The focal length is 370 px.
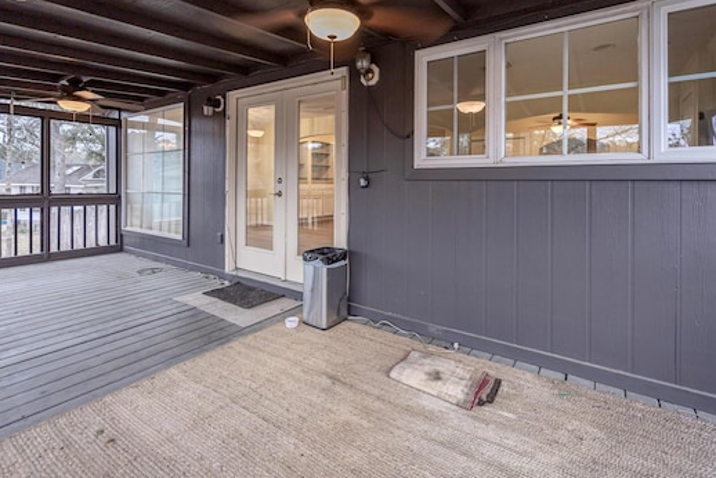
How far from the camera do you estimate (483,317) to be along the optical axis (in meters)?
2.82

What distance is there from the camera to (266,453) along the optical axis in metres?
1.74

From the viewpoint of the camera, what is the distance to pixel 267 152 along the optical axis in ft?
14.0

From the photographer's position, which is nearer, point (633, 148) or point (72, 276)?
point (633, 148)

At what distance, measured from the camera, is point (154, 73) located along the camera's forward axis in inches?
158

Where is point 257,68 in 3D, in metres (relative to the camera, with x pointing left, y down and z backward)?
(1.10, -1.89, -4.05)

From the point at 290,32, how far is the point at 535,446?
10.4 ft

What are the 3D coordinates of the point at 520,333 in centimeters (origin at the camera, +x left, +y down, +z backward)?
(-115, 66, -267)

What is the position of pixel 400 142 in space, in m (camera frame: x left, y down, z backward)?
(-0.36, -0.82, -3.12)

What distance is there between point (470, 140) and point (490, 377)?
1.68 m

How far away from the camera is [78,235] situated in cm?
620

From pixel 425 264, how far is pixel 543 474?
1663 mm

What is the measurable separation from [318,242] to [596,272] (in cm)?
246

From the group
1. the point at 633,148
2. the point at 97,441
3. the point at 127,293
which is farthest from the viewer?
the point at 127,293

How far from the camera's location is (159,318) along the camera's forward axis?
3.37 meters

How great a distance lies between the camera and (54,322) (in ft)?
10.6

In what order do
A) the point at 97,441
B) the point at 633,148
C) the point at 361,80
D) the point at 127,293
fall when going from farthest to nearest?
the point at 127,293
the point at 361,80
the point at 633,148
the point at 97,441

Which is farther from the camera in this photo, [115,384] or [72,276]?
[72,276]

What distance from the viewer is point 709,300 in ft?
6.80

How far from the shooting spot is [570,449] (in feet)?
5.82

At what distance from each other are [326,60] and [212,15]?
1150mm

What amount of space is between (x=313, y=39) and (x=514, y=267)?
2446 mm

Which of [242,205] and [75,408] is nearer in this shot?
[75,408]
